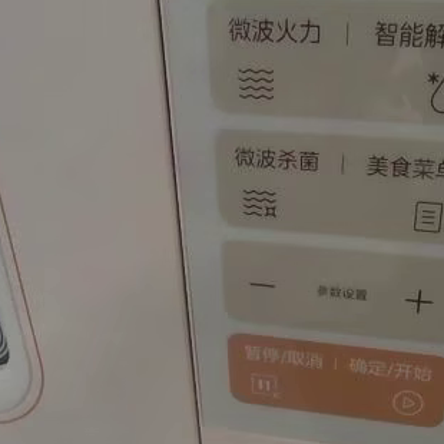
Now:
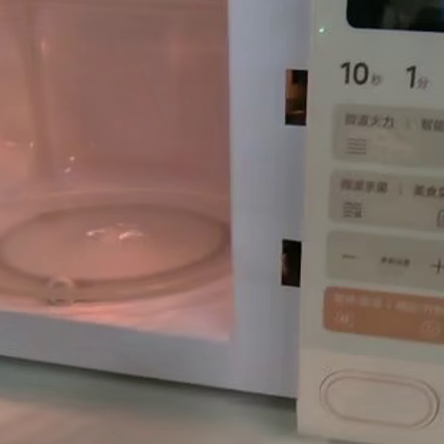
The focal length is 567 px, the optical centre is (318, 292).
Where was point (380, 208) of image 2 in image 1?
[309, 200]
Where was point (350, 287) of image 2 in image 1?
[269, 334]
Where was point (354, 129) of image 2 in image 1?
[249, 50]
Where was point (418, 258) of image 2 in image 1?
[382, 288]
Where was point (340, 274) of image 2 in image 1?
[250, 314]
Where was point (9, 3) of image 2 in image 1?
out of view
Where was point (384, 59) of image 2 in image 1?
out of view
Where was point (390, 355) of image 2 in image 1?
[344, 441]
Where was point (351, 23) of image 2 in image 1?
out of view
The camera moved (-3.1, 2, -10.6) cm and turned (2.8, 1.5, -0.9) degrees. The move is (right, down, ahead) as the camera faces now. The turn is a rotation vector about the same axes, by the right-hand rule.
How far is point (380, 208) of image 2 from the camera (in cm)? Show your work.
Same point in image 1: (309, 200)
Lens distortion: small
Corrected for the turn = (309, 200) rotated by (-2.8, -1.5, 0.9) degrees = (295, 228)
Parallax in x = 295 - 380 = -85 px
Pixels from centre = 295 - 318 = -23 px
Depth = (focal length · move right - pixels from centre · move ahead) / parallax = (567 · (-3.1) - (-23) · (-10.6)) / (-85) = (-1757.7 - 243.8) / (-85) = -2001.5 / (-85) = 23.5 cm
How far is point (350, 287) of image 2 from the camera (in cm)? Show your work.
Same point in image 1: (269, 334)
Lens distortion: small
Corrected for the turn = (269, 334) rotated by (-2.8, -1.5, 0.9) degrees = (253, 361)
Parallax in x = 253 - 350 = -97 px
Pixels from centre = 253 - 318 = -65 px
Depth = (focal length · move right - pixels from centre · move ahead) / parallax = (567 · (-3.1) - (-65) · (-10.6)) / (-97) = (-1757.7 - 689) / (-97) = -2446.7 / (-97) = 25.2 cm
